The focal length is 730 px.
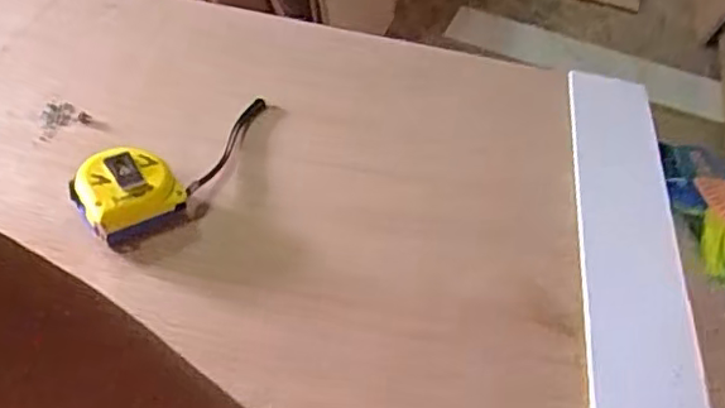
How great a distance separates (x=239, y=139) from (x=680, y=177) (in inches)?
49.11

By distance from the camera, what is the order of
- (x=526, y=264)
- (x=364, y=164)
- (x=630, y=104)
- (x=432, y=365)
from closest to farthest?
(x=432, y=365) → (x=526, y=264) → (x=364, y=164) → (x=630, y=104)

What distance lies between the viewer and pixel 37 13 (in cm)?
69.3

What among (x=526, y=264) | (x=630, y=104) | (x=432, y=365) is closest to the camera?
(x=432, y=365)

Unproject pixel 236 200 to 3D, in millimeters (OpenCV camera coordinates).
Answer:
(-92, -3, 533)

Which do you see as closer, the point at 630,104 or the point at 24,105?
the point at 24,105

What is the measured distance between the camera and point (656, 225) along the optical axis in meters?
0.61

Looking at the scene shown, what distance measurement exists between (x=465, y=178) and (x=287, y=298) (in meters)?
0.18

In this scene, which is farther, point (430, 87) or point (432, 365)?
point (430, 87)

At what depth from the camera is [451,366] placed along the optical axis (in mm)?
455

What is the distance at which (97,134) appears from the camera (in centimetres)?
56.6

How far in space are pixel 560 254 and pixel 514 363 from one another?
0.10 meters

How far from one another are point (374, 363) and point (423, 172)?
0.600 ft

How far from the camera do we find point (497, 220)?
0.56m

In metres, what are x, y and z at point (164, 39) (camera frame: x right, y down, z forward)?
(-0.185, -0.154, 0.678)

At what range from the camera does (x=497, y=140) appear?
2.000ft

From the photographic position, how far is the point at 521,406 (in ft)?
1.45

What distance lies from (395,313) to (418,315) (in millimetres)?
15

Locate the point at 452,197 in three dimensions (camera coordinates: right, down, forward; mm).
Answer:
(68, -5, 569)

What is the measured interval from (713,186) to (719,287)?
22.7 cm

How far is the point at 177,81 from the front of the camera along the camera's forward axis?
2.038ft

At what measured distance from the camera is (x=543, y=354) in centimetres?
47.0
